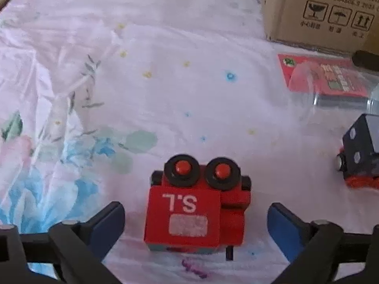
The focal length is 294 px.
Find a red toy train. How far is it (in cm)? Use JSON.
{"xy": [196, 211], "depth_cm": 13.2}
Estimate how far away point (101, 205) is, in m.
0.16
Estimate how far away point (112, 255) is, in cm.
14.5
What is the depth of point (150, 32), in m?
0.26
